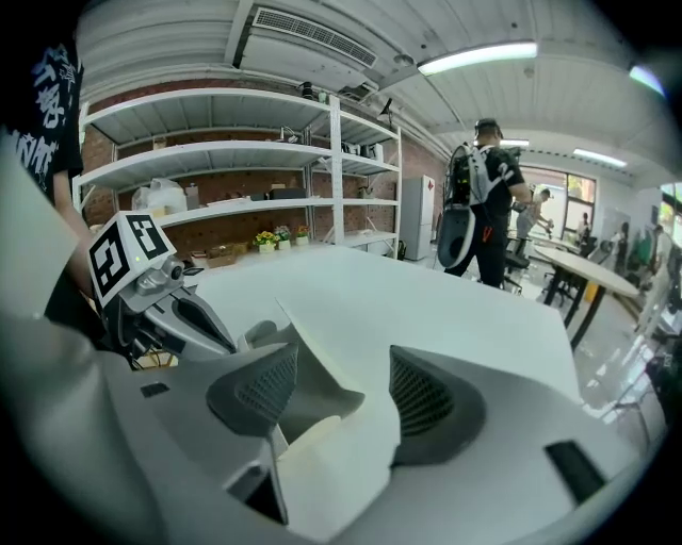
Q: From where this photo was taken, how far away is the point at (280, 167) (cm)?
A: 151.8 cm
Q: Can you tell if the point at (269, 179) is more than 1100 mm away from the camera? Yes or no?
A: Yes
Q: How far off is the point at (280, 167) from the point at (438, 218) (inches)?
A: 166.6 in
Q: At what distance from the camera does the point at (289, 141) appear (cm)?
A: 116.8 cm
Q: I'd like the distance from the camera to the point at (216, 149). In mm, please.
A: 732 mm
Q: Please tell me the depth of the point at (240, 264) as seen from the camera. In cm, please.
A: 107.6 cm
